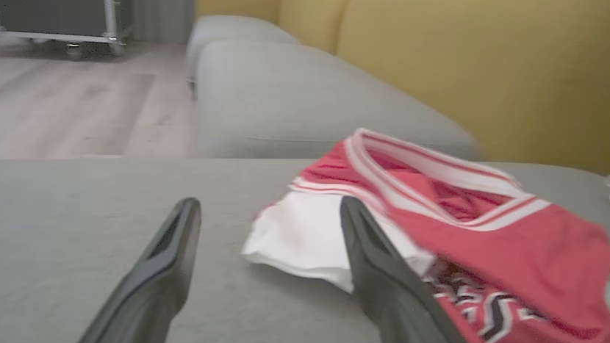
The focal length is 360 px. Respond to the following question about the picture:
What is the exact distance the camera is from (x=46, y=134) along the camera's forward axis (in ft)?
4.091

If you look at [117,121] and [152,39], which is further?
[152,39]

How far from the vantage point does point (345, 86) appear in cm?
94.1

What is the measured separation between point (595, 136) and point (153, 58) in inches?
103.86

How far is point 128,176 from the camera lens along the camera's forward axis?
35.6 cm

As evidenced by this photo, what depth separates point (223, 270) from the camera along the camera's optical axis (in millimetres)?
251

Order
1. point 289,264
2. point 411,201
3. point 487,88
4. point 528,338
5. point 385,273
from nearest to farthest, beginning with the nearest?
point 385,273, point 528,338, point 289,264, point 411,201, point 487,88

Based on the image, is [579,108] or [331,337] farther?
[579,108]

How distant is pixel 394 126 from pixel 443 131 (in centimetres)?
11.7

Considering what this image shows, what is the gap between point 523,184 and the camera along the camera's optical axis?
1.615 feet

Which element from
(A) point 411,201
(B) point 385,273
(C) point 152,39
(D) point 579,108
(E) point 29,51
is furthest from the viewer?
(C) point 152,39

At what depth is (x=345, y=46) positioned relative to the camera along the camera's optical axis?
160.0cm

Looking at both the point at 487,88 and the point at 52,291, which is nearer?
the point at 52,291

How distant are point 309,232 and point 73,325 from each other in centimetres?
16.7

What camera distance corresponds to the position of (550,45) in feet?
2.355

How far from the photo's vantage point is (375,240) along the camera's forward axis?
0.092 meters

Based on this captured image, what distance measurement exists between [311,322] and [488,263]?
0.115 m

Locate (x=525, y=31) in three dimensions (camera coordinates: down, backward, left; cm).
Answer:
(-28.2, -76.5, -44.5)

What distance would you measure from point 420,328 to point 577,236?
0.258 m

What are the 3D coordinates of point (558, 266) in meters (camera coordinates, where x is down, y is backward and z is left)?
(0.059, -0.231, -0.156)

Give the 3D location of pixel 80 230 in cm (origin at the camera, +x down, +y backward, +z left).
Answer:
(4.7, -26.5, 17.7)

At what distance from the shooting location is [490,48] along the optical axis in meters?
0.843

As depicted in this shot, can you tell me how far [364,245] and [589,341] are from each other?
6.70 inches
